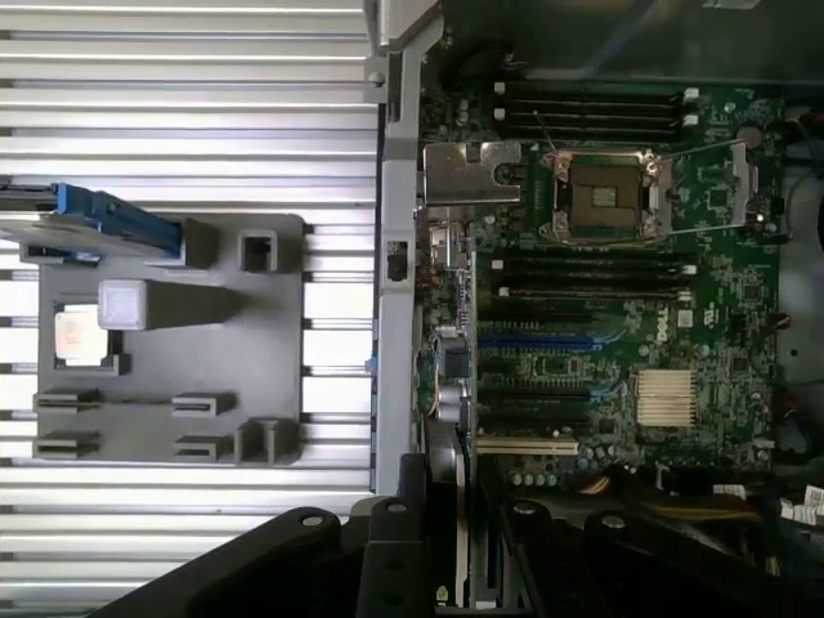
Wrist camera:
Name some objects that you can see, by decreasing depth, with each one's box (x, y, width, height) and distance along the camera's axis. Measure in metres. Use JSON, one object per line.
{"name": "CPU chip", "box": [54, 304, 57, 63], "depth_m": 0.401}
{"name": "blue component", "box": [590, 380, 34, 23], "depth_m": 0.399}
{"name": "green computer motherboard", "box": [418, 82, 367, 406], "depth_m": 0.398}
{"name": "blue component", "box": [479, 336, 125, 15], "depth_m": 0.398}
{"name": "silver heat sink", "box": [637, 370, 60, 57], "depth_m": 0.392}
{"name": "blue component", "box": [57, 184, 126, 74], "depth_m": 0.293}

